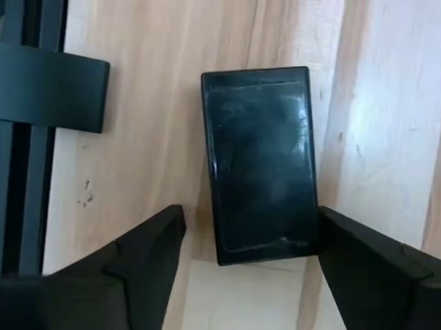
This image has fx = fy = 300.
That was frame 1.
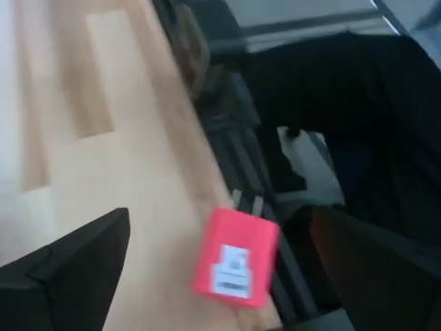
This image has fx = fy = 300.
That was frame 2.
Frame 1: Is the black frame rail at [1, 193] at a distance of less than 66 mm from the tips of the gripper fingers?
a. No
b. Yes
a
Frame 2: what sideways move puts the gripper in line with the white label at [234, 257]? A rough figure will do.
8 mm right
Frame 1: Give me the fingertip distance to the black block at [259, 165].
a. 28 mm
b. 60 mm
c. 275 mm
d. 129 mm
a
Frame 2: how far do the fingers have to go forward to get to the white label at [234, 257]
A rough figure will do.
23 mm
